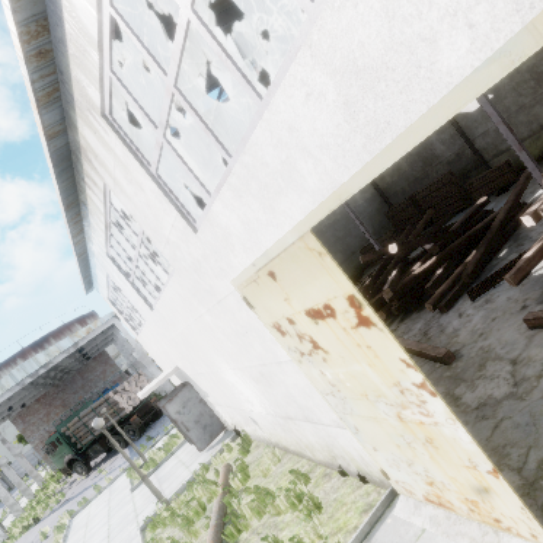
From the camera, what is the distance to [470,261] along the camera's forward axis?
1214 centimetres

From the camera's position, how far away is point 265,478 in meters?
11.5

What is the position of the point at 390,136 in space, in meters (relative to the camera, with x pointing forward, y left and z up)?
(2.71, -0.73, 0.83)

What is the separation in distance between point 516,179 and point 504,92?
3.80 metres

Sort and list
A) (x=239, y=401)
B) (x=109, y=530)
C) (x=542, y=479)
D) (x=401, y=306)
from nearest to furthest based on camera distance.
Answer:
(x=542, y=479) → (x=239, y=401) → (x=401, y=306) → (x=109, y=530)

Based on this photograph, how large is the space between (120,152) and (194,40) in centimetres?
303

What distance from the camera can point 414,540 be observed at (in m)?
6.04

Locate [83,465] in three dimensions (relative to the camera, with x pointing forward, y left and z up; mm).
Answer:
(36190, 12661, -13324)

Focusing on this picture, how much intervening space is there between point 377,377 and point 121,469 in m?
24.8

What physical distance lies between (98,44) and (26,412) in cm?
5675

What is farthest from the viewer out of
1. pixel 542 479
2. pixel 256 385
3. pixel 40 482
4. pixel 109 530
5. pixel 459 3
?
pixel 40 482

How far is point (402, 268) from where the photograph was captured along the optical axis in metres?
14.9

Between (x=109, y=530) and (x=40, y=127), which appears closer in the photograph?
(x=40, y=127)

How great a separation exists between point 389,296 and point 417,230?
3746mm

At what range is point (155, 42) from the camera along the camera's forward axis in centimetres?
824

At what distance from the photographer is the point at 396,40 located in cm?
226

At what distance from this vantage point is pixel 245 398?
11702mm

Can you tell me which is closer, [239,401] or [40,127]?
[40,127]

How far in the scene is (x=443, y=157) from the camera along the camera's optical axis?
75.4 ft

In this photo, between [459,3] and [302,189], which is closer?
[459,3]

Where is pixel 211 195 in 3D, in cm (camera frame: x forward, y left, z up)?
(566, 67, 92)

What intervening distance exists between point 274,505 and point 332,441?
240cm

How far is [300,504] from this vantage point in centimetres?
913
